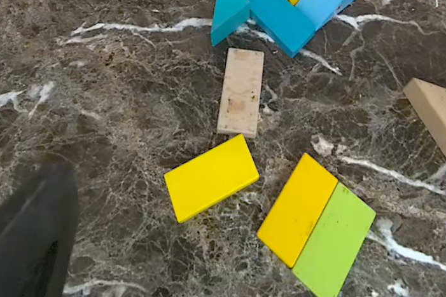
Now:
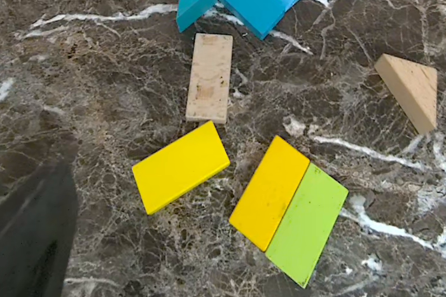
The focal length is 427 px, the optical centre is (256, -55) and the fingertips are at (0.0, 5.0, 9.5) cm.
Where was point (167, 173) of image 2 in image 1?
[197, 184]
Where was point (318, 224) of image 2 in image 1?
[345, 244]
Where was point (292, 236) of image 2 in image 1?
[319, 255]
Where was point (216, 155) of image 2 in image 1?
[245, 168]
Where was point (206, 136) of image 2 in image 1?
[236, 149]
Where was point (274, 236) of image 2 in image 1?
[301, 254]
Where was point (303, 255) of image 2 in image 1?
[329, 275]
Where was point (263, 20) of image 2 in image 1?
[294, 39]
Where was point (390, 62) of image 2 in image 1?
[420, 86]
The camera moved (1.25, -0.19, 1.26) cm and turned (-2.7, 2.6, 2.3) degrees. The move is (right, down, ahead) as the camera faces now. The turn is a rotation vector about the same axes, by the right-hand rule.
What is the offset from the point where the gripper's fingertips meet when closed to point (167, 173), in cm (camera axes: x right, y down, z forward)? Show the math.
Match in image 1: (197, 184)
Lens distortion: small
Without the rotation = (197, 184) rotated by (2.7, -2.6, -2.3) degrees = (188, 162)
Disparity in x = 188 − 167 = 21 px
Pixels from centre = 188 − 256 = -68 px
Depth = (focal length × move right − pixels from centre × move ahead) ÷ disparity = (427 × 1.25 − (-68) × 1.26) ÷ 21 = (533.75 − (-85.68)) ÷ 21 = 619.43 ÷ 21 = 29.5 cm
Right of the camera ≈ -6.1 cm
Down from the camera ≈ 14.8 cm
From the fingertips = (right, down, depth) − fingertips = (-6.1, 14.8, 29.5) − (0.0, 5.0, 9.5) = (-6.1, 9.8, 20.0) cm
Would the fingertips close on that exact spot? no
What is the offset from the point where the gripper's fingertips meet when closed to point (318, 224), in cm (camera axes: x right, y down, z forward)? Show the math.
Match in image 1: (345, 244)
Lens distortion: small
Without the rotation = (345, 244) rotated by (2.7, -2.6, -2.3) degrees = (334, 209)
Disparity in x = 334 − 318 = 16 px
Pixels from centre = 334 − 256 = 78 px
Depth = (focal length × move right − pixels from centre × move ahead) ÷ disparity = (427 × 1.25 − 78 × 1.26) ÷ 16 = (533.75 − 98.28) ÷ 16 = 435.47 ÷ 16 = 27.2 cm
Right of the camera ≈ 4.0 cm
Down from the camera ≈ 16.7 cm
From the fingertips = (right, down, depth) − fingertips = (4.0, 16.7, 27.2) − (0.0, 5.0, 9.5) = (4.0, 11.7, 17.7) cm
Would the fingertips close on that exact spot? no
